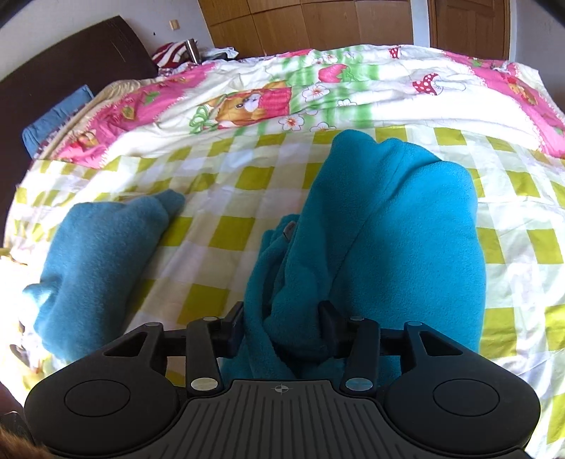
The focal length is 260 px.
Of the two, the surface at 143,95 and the surface at 128,193, which is closest to the camera? the surface at 128,193
Tell me if the pink cartoon quilt at pixel 318,92 is nearer to the camera than 40 cm. Reply YES or NO. NO
Which is closer to where the photo was taken from, the surface at 171,93 or the surface at 70,303? the surface at 70,303
